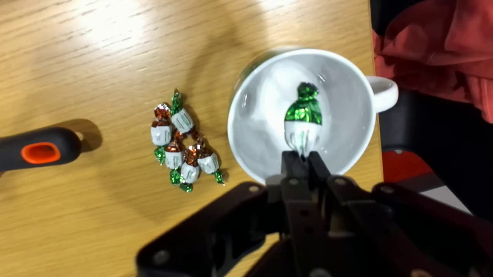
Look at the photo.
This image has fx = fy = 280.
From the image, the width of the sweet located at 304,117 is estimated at 0.024 m.
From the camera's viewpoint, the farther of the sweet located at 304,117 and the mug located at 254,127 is the mug.
